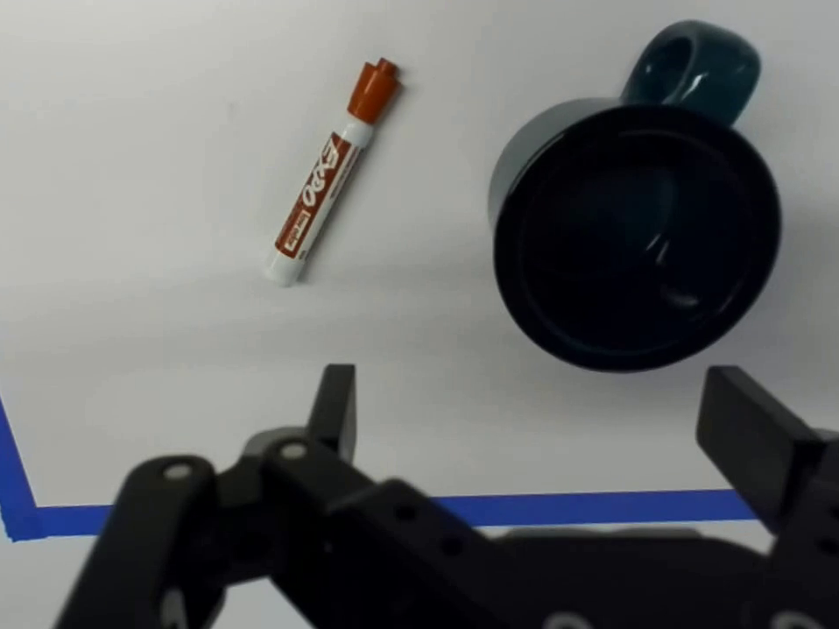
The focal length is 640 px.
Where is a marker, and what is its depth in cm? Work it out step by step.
Pixel: (376, 88)
Edge pixels: (275, 282), (388, 61)
Size in the image = √((388 − 275)² + (282 − 61)²) = 248 px
Physical size ≈ 12.5 cm
Distance from the camera = focal length × physical size ÷ size in the image = 640 × 12.5 ÷ 248 = 32.3 cm
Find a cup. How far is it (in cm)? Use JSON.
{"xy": [636, 220], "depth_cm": 29.0}
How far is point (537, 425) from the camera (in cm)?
37.6
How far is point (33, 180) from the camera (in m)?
0.33
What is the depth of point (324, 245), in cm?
33.7
